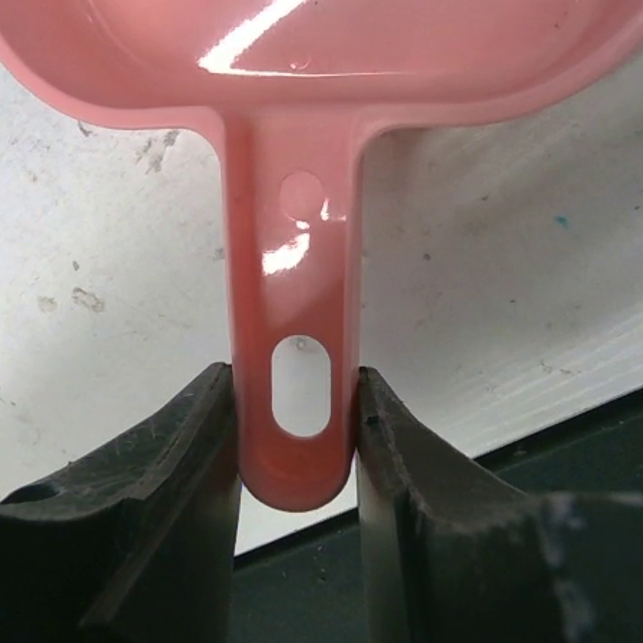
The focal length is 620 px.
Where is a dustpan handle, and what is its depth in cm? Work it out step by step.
Position in the image: (288, 156)
Edge pixels: (290, 115), (290, 510)
Size in pixels = 510 − 115 = 395 px
True size ≈ 8.1 cm
Distance from the camera = focal length × true size / size in pixels = 620 × 8.1 / 395 = 12.7 cm
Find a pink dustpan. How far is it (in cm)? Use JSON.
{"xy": [288, 55], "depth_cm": 14.2}
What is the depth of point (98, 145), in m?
0.175
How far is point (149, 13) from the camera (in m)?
0.145
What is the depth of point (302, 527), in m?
0.222
